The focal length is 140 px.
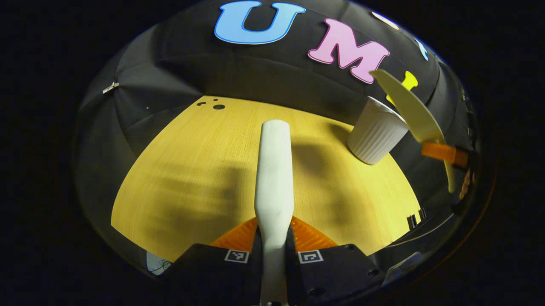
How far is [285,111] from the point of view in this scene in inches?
24.25

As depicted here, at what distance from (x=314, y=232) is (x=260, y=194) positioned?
0.209 feet

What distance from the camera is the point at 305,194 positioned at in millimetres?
301

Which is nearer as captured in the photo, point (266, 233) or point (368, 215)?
point (266, 233)

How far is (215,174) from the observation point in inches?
11.33

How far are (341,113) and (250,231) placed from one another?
29.66 inches

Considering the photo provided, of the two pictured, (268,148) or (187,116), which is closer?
(268,148)

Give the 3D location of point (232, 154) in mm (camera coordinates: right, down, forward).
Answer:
(-103, -3, 346)

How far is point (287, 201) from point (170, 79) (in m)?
0.723

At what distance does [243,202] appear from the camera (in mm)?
254

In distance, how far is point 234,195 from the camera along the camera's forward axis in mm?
262

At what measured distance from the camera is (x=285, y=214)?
0.340ft

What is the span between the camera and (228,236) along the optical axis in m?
0.092

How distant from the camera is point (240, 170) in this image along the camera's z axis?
0.315 m

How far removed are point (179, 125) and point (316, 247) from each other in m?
0.516

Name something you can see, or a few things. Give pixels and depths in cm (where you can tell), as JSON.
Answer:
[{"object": "dustpan", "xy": [410, 108]}, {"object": "white ribbed garbage bin", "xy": [374, 136], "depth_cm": 38.8}, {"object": "yellow wooden desktop", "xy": [191, 178], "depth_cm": 26.4}, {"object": "small broom", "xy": [273, 170], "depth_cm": 12.3}]

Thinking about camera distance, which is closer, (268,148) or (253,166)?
(268,148)

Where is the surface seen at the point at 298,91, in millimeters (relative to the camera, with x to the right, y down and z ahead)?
(126, -346, 567)
